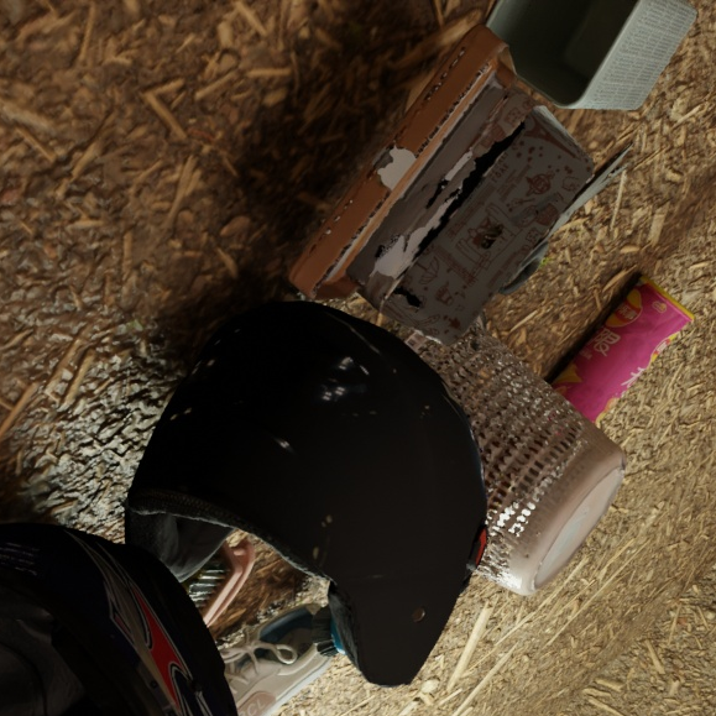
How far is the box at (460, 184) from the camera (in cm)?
74.6
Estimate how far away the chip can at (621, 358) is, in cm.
123.8
